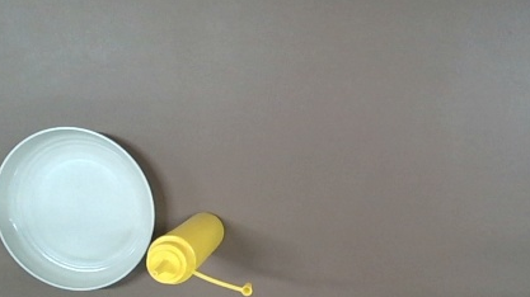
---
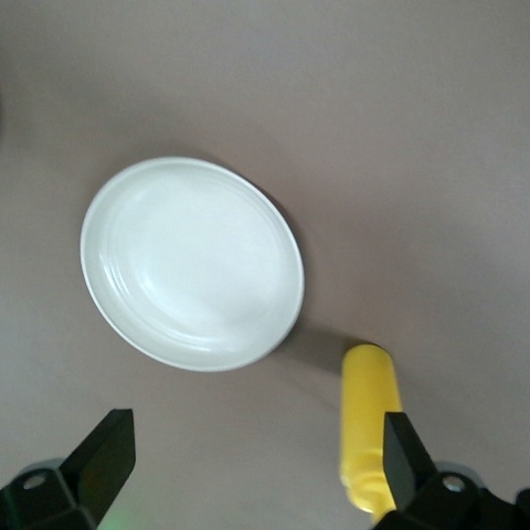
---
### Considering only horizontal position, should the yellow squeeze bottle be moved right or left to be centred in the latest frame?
Left.

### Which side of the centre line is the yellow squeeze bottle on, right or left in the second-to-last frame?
Left.

